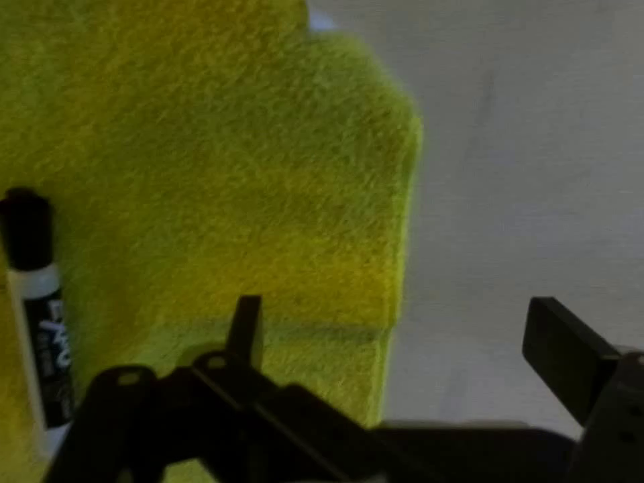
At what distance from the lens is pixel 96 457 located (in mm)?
83

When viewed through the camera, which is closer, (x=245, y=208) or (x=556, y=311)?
(x=556, y=311)

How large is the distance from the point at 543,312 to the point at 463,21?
95 millimetres

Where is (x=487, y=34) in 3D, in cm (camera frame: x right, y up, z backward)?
(5.3, 6.7, -16.1)

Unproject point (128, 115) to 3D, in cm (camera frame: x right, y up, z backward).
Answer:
(-6.6, 4.3, -16.6)

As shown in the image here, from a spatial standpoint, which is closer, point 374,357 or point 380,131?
point 380,131

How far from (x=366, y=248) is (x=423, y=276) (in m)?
0.030

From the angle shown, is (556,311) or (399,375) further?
(399,375)

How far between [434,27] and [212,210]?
0.322ft

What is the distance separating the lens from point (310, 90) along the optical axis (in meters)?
0.161

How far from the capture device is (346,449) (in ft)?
0.266

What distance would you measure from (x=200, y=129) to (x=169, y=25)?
0.109 feet

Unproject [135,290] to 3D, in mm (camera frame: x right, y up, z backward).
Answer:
(-75, -20, -195)

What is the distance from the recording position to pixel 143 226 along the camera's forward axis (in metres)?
0.184

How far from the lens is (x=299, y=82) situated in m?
0.160

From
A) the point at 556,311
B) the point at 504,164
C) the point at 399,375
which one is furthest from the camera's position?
the point at 399,375

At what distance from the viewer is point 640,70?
0.166 meters

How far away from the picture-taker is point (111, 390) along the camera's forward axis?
0.101m

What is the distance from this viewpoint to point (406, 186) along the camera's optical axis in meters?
0.180

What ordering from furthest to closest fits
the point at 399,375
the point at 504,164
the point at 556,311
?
the point at 399,375 → the point at 504,164 → the point at 556,311

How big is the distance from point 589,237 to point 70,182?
19.7 cm

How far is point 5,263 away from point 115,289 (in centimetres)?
4.4

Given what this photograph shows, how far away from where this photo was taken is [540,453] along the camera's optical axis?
9.0cm
